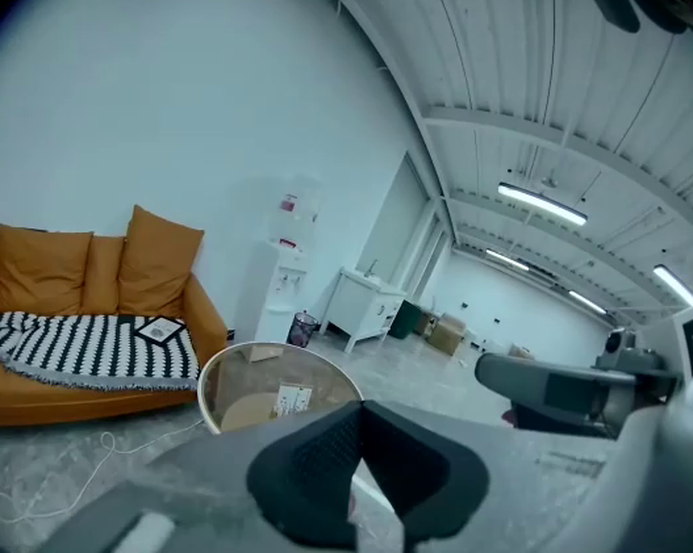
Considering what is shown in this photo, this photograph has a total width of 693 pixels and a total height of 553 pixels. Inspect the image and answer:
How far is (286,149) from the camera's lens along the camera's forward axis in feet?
3.894

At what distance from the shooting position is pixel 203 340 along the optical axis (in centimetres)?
64.1

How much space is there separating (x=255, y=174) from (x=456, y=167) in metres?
2.752

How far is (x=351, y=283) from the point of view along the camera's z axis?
2.005 m

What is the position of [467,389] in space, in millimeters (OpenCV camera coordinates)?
(1540, 1410, 2027)

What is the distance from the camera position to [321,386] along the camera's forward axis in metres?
0.823

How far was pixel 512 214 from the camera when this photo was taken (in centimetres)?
255.9

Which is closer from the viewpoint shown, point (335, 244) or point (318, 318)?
point (335, 244)

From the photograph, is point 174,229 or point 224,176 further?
point 224,176

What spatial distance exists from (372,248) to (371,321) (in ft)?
3.223

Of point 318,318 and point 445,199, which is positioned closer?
point 318,318

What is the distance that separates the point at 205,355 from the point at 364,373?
1.383m

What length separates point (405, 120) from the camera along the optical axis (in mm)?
1889

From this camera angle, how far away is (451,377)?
7.333 ft

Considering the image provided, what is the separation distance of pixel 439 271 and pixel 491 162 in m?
3.476

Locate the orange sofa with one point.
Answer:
(55, 275)

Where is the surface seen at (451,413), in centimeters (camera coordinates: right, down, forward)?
(97.1, 124.4, 143.7)

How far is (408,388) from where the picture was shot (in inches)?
65.33
